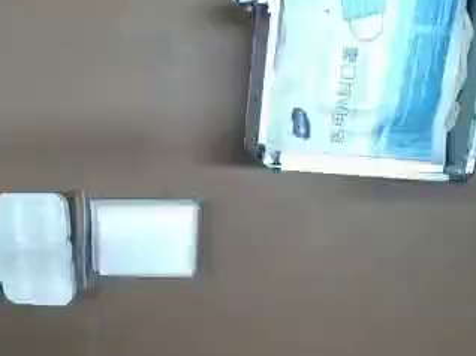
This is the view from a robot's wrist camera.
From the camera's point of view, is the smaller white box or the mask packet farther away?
the smaller white box
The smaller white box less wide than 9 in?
yes
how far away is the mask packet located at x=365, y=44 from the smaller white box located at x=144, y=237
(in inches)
9.8 in
